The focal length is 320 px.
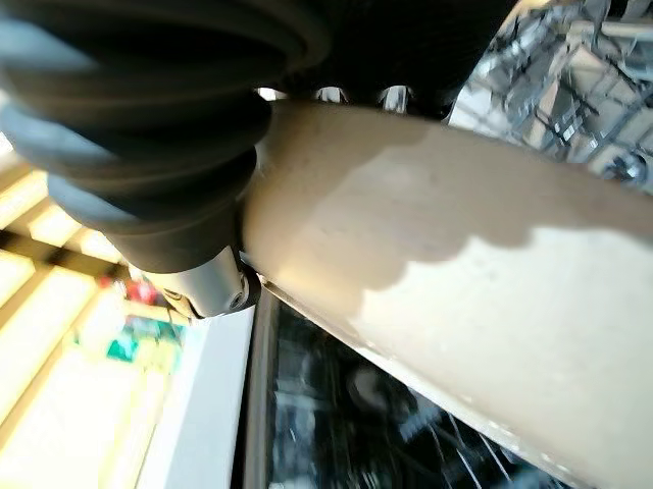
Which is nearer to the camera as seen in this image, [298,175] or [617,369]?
[617,369]

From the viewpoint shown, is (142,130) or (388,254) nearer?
(142,130)

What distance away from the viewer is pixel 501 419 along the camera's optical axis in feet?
0.23

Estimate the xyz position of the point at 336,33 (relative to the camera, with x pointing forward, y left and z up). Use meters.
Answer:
(0.065, -0.005, 0.046)

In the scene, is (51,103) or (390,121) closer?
(51,103)

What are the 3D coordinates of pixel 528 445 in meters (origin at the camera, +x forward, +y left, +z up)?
(0.070, -0.047, -0.040)

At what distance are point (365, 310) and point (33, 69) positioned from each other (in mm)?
69

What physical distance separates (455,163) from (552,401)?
0.159 feet

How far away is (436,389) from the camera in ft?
0.25

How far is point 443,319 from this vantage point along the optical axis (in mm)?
67

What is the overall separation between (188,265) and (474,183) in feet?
0.22

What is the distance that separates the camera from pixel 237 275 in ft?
0.32

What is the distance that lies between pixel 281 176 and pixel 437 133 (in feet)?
0.12

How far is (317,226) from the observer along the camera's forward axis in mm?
78

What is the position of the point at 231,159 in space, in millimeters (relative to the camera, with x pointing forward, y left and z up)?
(65, 16, 21)

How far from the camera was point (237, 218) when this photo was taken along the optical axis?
0.09 meters

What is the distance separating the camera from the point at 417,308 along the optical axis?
0.07 meters

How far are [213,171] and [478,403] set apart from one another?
7.4 centimetres

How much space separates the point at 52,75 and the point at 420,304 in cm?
7.0

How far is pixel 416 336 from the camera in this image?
0.07 m

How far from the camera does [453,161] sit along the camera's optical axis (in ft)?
0.21
